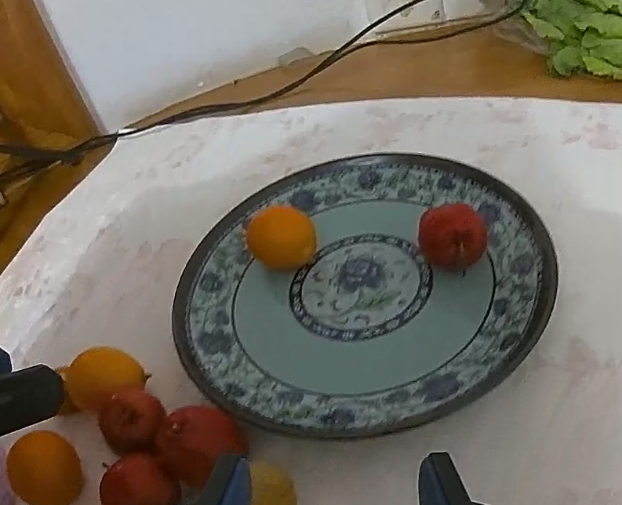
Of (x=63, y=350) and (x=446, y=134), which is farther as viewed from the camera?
(x=446, y=134)

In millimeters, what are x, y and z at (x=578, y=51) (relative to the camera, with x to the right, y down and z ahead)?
(236, -196, 368)

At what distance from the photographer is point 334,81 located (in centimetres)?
45.0

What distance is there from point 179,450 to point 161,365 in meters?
0.08

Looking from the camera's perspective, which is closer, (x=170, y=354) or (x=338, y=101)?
(x=170, y=354)

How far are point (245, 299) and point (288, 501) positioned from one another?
0.365 ft

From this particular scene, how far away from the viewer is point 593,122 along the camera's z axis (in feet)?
0.95

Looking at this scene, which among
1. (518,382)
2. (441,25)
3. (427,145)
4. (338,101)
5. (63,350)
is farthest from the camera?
(441,25)

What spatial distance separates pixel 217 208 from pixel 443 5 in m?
0.39

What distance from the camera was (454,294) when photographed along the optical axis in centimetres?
20.5

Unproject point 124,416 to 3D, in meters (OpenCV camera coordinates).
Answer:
(-0.074, 0.062, 0.172)

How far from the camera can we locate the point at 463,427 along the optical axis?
161mm

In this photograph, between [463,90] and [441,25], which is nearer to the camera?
[463,90]

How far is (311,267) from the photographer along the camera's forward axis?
0.24m

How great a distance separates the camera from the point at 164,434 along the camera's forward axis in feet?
0.52

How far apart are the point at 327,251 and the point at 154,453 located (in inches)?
5.12

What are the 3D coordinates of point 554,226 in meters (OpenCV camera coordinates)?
(0.123, -0.017, 0.226)

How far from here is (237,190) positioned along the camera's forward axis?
32.3 centimetres

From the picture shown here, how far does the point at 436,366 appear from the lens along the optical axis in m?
0.18

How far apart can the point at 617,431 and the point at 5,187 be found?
625mm

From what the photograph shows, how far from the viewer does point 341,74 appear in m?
0.46

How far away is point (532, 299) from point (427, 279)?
51 mm

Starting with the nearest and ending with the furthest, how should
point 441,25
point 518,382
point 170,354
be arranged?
point 518,382 → point 170,354 → point 441,25
